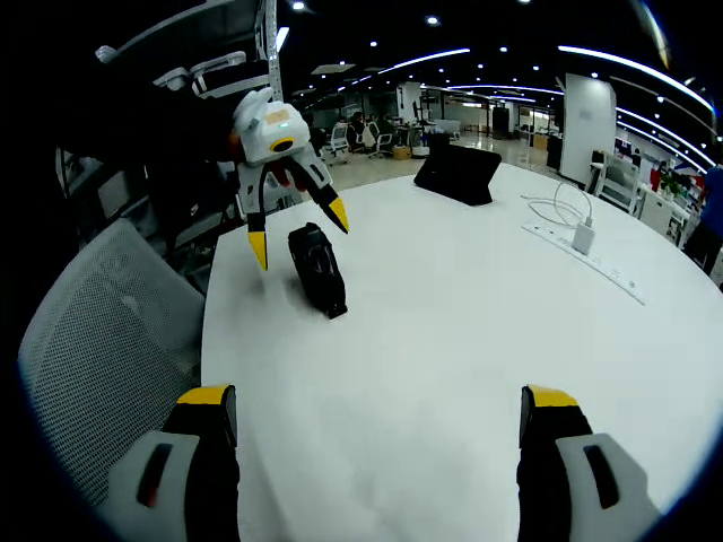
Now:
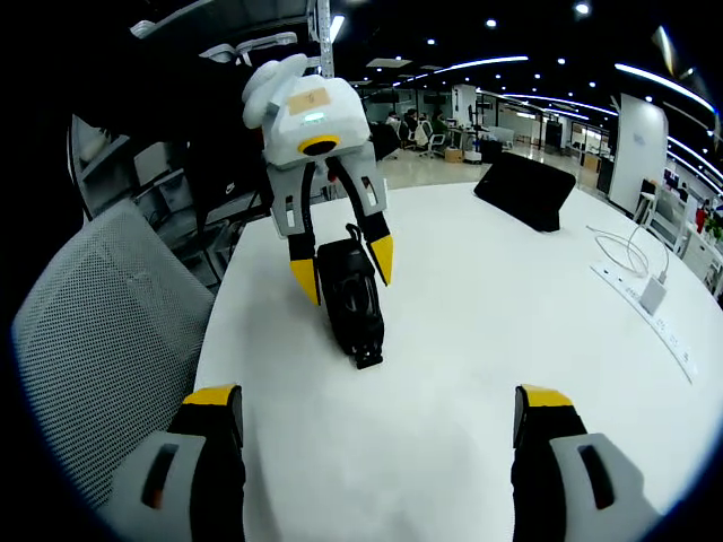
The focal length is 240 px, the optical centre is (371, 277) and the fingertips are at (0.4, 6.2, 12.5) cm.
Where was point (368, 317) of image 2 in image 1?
[331, 276]
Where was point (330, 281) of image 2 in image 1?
[301, 253]
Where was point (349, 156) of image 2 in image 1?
[298, 153]
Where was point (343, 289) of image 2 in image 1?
[311, 258]
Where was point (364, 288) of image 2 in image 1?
[325, 254]
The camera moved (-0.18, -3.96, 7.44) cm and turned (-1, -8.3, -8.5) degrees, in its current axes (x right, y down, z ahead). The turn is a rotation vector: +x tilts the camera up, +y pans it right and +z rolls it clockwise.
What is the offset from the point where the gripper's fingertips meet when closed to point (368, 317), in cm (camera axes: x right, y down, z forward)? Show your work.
Match in image 1: (331, 276)
Lens distortion: small
Without the rotation = (331, 276) rotated by (1, 8.3, 8.5) degrees = (367, 269)
Shift in y = 269 - 317 = -48 px
Pixels from centre = 269 - 277 = -8 px
Depth = (focal length · move down - pixels from centre · move ahead) / shift = (240 · (-3.96) - (-8) · 7.44) / (-48) = (-950.4 - (-59.52)) / (-48) = -890.88 / (-48) = 18.6 cm
Right of the camera = (x - centre x) · depth / focal length = (368 - 371) · 18.6 / 240 = -0.2 cm
Down from the camera = (y - centre y) · depth / focal length = (317 - 277) · 18.6 / 240 = 3.1 cm
From the fingertips = (right, down, depth) - fingertips = (-0.2, 3.1, 18.6) - (0.4, 6.2, 12.5) = (-0.6, -3.1, 6.1) cm
Between the fingers? no
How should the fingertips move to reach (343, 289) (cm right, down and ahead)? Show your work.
Match in image 1: (311, 258)
Lens distortion: small
Without the rotation = (311, 258) rotated by (1, 8.3, 8.5) degrees = (350, 248)
Shift in y = 248 - 289 = -41 px
Pixels from centre = 248 - 277 = -29 px
Depth = (focal length · move down - pixels from centre · move ahead) / shift = (240 · (-3.96) - (-29) · 7.44) / (-41) = (-950.4 - (-215.76)) / (-41) = -734.64 / (-41) = 17.9 cm
Right of the camera = (x - centre x) · depth / focal length = (343 - 371) · 17.9 / 240 = -2.1 cm
Down from the camera = (y - centre y) · depth / focal length = (289 - 277) · 17.9 / 240 = 0.9 cm
From the fingertips = (right, down, depth) - fingertips = (-2.1, 0.9, 17.9) - (0.4, 6.2, 12.5) = (-2.5, -5.3, 5.4) cm
Between the fingers? no
